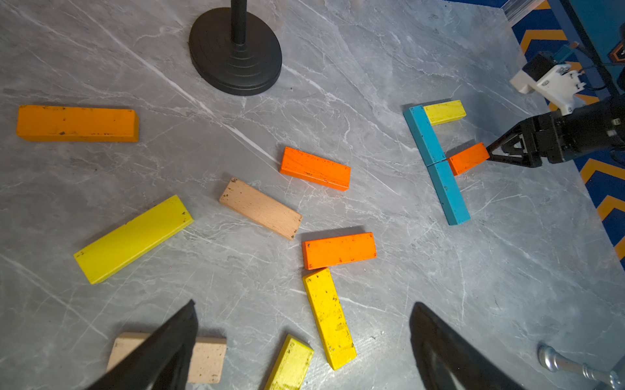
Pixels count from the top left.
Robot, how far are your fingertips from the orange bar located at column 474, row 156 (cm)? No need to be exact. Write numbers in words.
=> Forty centimetres.
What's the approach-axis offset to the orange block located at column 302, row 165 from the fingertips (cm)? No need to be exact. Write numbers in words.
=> Nineteen centimetres.
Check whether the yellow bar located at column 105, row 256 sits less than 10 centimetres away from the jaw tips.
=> No.
